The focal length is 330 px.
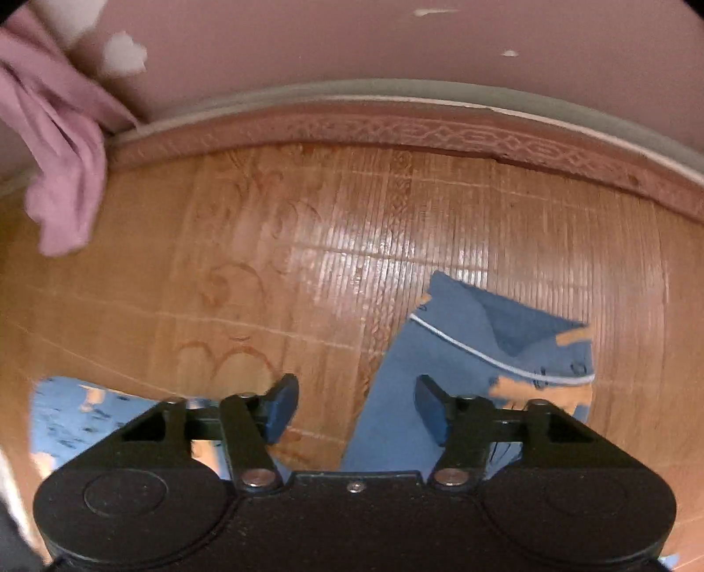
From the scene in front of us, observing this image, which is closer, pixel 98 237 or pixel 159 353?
pixel 159 353

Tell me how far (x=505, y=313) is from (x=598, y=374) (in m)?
0.09

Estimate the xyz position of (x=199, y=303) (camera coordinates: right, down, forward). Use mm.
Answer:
(-131, -2, 251)

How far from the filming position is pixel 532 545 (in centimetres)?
3.8

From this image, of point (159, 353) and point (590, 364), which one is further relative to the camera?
point (159, 353)

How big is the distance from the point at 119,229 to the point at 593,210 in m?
0.46

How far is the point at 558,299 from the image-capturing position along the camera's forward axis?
0.21 metres

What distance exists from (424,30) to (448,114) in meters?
0.09

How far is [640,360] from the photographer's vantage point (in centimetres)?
19.2

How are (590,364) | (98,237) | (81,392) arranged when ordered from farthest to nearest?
(98,237) → (81,392) → (590,364)

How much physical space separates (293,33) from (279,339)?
256mm

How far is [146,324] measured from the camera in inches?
10.04

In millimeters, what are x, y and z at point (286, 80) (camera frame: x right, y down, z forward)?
(-70, -217, 261)

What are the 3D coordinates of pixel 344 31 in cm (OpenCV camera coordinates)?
(-1.1, -22.2, 20.2)

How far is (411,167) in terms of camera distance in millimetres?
249

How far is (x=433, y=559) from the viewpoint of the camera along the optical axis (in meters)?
0.04

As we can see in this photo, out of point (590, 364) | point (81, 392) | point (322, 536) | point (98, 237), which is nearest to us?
point (322, 536)

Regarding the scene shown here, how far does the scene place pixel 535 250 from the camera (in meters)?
0.22

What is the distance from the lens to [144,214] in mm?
282

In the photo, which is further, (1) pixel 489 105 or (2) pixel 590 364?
(1) pixel 489 105

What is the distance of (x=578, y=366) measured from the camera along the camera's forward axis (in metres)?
0.20

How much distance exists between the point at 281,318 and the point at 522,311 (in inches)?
6.81

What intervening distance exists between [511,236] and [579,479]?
21.0 centimetres
